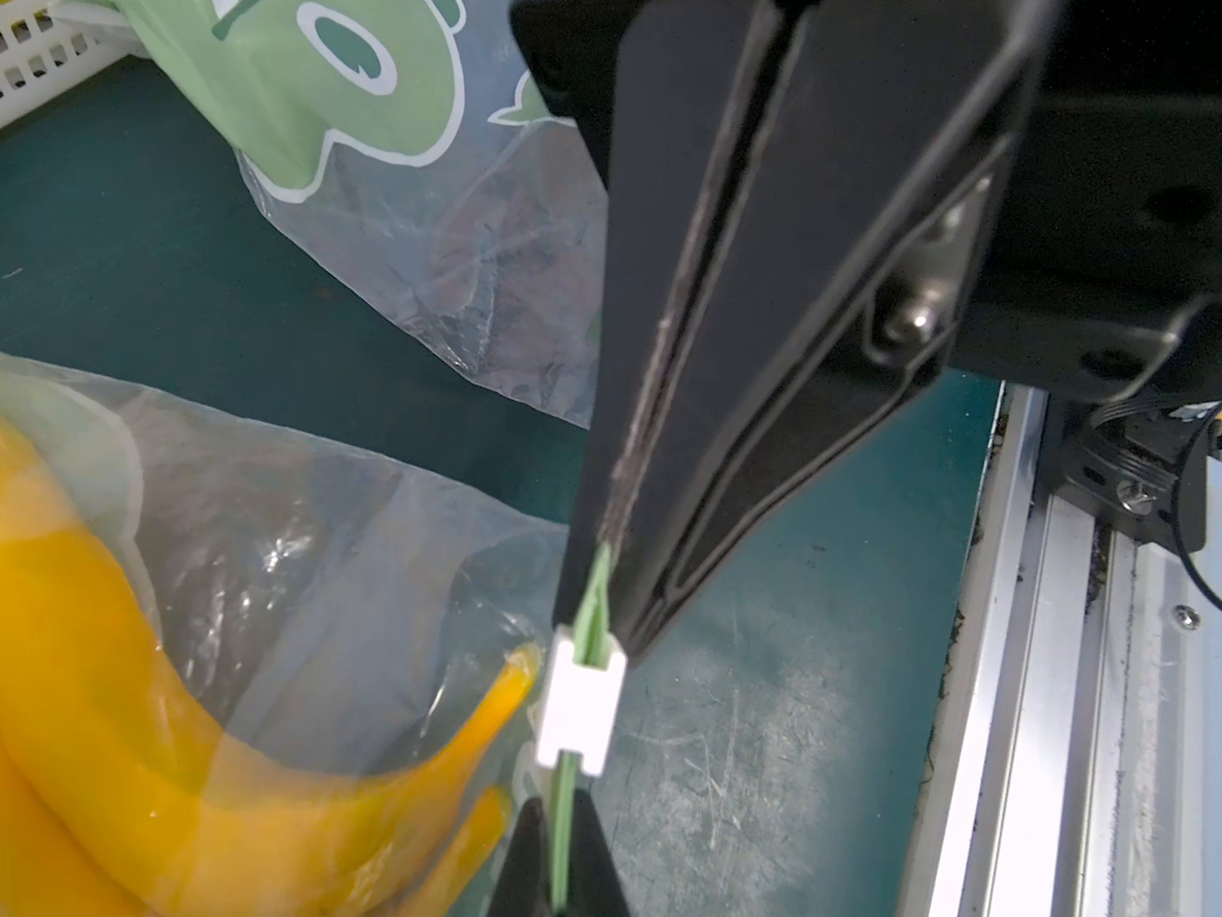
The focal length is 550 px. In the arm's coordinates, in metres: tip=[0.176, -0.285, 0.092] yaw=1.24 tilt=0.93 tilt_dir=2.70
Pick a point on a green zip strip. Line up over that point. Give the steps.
Green zip strip: pixel (590, 606)
Spot straight below the gripper: (558, 777)
Gap right in the picture ~ -0.001 m
Gap up in the picture ~ 0.021 m
Picture right, in the arm's axes = (cos(yaw), sin(yaw)) = (cos(1.24), sin(1.24)) = (0.325, 0.946)
Picture up, in the arm's axes = (-sin(yaw), cos(yaw)) = (-0.946, 0.325)
Move = gap right * picture right + gap up * picture up = -0.001 * (0.325, 0.946) + 0.021 * (-0.946, 0.325) = (-0.020, 0.006) m
Goal = tip + move = (0.176, -0.285) + (-0.020, 0.006) = (0.156, -0.279) m
Length of the move = sqrt((-0.020)**2 + 0.006**2) = 0.021 m
Lined up to begin with (within 0.02 m)? 0.021 >= 0.02, so no
